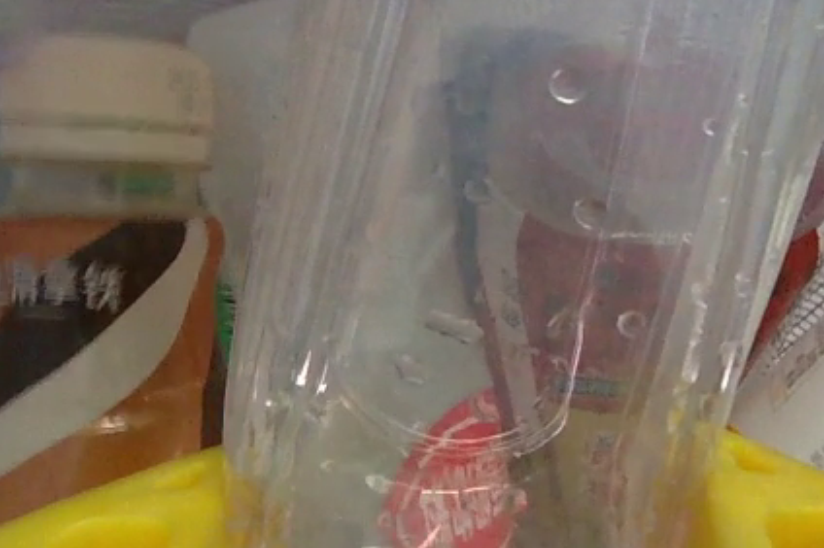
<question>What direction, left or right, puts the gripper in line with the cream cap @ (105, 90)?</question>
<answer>left</answer>
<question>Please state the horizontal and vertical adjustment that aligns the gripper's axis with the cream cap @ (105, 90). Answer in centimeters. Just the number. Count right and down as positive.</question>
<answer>-5.4, -3.5</answer>
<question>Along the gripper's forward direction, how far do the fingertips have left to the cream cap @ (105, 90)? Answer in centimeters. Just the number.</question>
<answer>4.6</answer>
